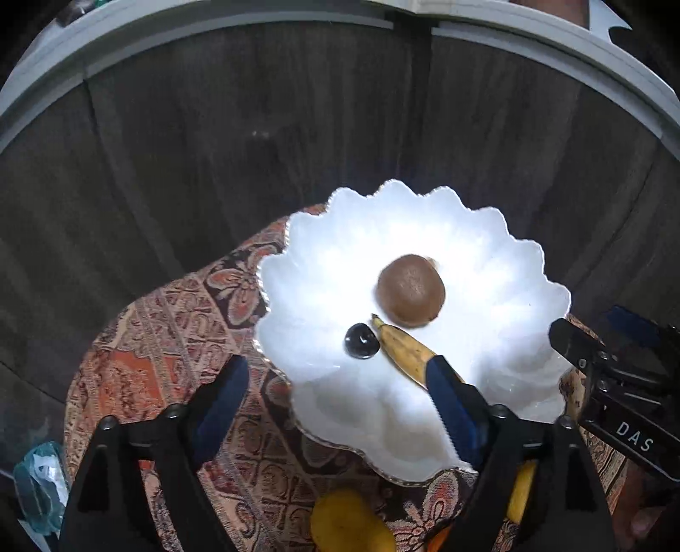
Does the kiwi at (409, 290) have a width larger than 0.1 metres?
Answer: no
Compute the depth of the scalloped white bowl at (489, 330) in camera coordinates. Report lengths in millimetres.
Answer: 228 millimetres
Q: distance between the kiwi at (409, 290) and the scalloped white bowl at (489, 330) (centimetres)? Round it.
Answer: 10 centimetres
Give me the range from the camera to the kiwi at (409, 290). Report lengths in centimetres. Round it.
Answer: 21 centimetres
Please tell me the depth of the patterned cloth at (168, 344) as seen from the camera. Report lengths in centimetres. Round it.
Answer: 22 centimetres
